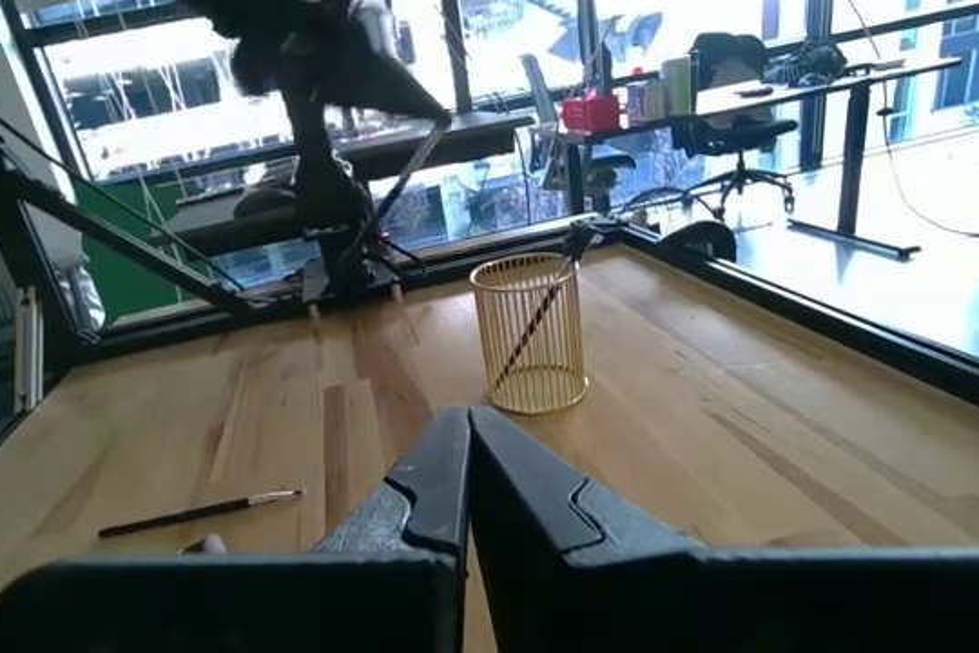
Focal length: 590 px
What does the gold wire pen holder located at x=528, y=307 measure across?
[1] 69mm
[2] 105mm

1

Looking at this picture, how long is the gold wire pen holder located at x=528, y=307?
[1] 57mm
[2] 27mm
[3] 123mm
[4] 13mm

3

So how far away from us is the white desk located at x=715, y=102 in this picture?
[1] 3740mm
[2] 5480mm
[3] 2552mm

3

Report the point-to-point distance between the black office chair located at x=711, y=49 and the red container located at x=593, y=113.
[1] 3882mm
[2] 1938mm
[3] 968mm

3

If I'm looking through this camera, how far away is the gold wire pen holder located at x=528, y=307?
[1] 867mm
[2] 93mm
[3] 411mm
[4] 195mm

3

